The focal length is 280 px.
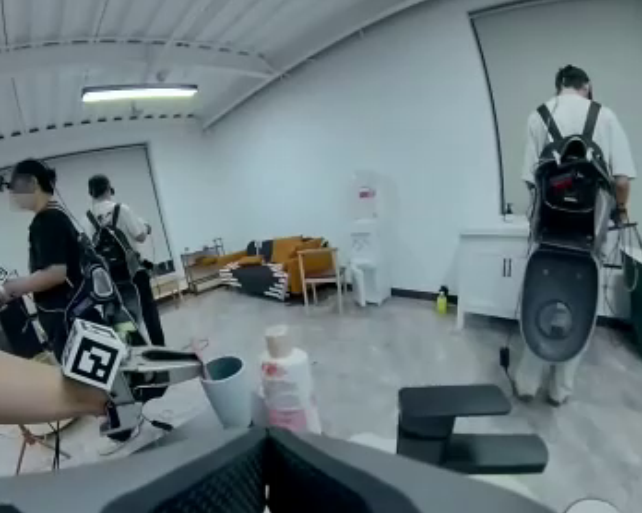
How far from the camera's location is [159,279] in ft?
12.708

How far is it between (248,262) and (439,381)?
2841 millimetres

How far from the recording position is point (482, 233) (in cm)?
186.9

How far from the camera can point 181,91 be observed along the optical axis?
2470 mm

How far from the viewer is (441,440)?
21.2 centimetres

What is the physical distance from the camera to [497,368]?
1.572 meters

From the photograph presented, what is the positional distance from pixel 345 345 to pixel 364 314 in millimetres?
583

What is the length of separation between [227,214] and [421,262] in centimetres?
313.9

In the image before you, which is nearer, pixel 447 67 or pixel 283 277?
pixel 447 67

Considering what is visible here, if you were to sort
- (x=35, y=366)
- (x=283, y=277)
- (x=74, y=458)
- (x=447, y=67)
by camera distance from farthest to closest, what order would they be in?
1. (x=283, y=277)
2. (x=447, y=67)
3. (x=74, y=458)
4. (x=35, y=366)

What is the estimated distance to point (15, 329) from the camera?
1884 mm

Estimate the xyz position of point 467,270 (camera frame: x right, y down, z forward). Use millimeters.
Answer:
(1085, 83, 2005)

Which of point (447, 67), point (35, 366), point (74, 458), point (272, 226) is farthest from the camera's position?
point (272, 226)

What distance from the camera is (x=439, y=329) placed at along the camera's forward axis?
2.157 m

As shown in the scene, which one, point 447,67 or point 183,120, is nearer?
point 447,67

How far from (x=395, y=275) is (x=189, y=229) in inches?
127.34

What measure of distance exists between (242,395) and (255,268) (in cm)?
305.7

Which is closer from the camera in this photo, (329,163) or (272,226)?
(329,163)

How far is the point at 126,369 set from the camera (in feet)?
0.946

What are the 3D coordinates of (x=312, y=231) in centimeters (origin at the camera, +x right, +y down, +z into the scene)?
(-9.8, -31.1, 349.0)

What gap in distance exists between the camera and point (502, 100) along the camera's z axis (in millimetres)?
2055

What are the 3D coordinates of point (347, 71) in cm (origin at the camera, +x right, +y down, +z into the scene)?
(32.7, -191.8, 270.6)

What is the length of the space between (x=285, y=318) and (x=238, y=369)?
7.692 ft
